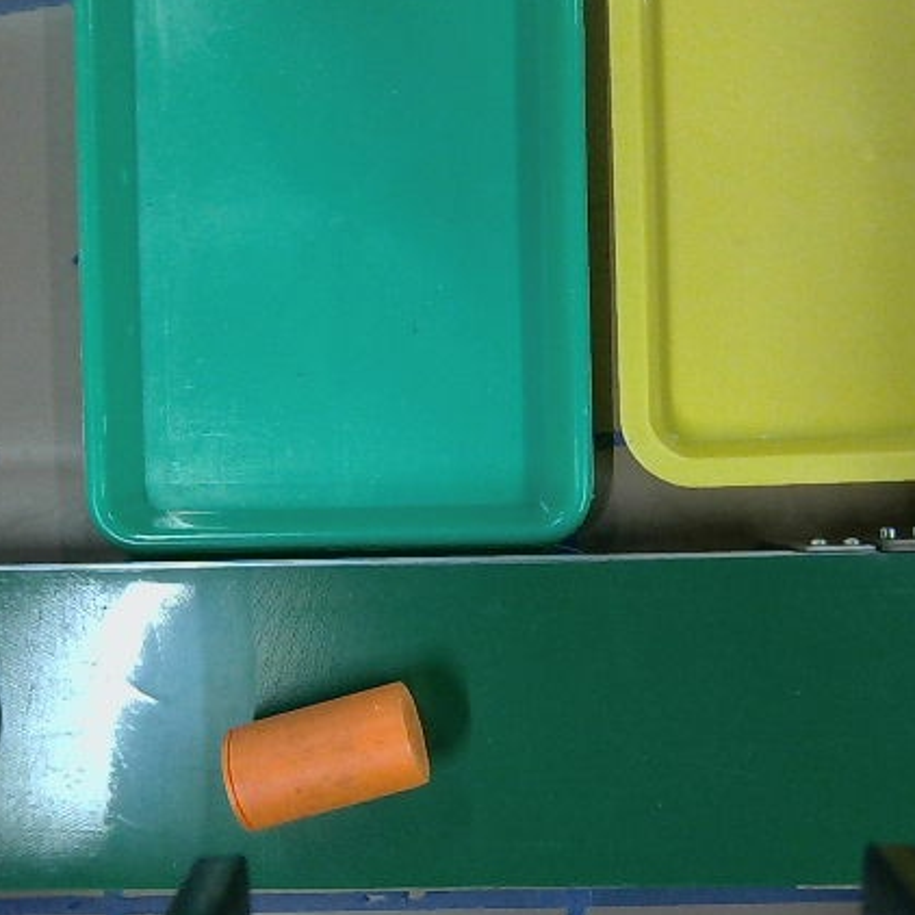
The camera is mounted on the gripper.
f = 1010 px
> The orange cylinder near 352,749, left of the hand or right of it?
Hmm, left.
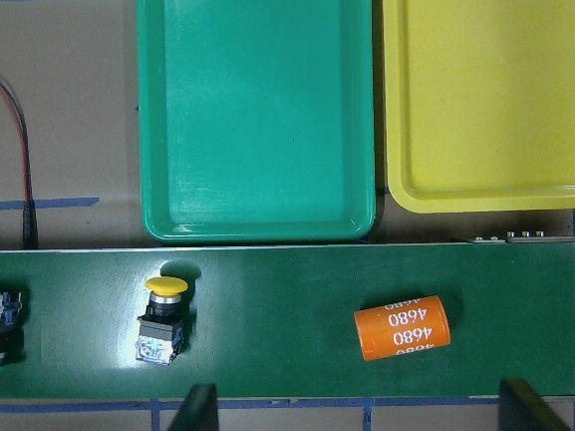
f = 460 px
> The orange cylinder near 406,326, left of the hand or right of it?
Hmm, right.
